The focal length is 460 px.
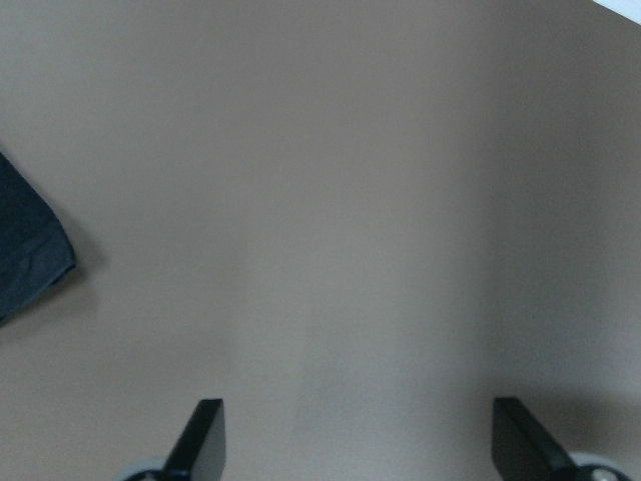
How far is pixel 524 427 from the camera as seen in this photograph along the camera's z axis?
0.394 feet

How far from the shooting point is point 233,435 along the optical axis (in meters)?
0.171

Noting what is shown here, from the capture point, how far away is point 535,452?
0.111 metres

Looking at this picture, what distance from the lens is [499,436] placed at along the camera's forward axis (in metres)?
0.131

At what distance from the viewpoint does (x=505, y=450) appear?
0.417 feet

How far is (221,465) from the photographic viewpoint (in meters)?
0.132

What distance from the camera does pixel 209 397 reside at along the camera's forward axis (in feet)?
0.571
